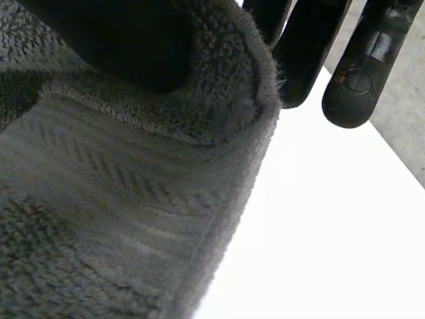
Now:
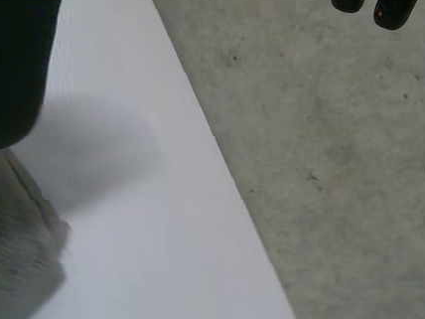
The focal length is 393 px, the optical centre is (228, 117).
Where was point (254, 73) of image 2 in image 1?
[400, 61]
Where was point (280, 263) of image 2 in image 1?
out of view
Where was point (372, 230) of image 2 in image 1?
out of view
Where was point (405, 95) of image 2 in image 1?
out of view
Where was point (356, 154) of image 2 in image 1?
out of view
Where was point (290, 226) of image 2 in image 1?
out of view
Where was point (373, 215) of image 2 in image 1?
out of view
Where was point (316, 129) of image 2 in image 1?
out of view
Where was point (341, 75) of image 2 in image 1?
out of view
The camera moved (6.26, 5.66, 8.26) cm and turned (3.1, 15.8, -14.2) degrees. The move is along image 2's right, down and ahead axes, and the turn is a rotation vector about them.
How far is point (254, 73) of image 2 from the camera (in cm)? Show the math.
Same point in image 1: (400, 61)
Lens distortion: small
Corrected for the turn = (400, 61) rotated by (-3.1, -15.8, 14.2) degrees = (288, 113)
Disparity in y = 113 - 73 = 40 px
Pixels from centre = 113 - 117 = -4 px
Depth = (focal length · move down - pixels from centre · move ahead) / disparity = (393 · 5.66 - (-4) · 8.26) / 40 = (2224.38 - (-33.04)) / 40 = 2257.42 / 40 = 56.4 cm
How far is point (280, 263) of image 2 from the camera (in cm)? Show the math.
Same point in image 1: out of view, so can't triangulate
Depth ≈ 57.0 cm
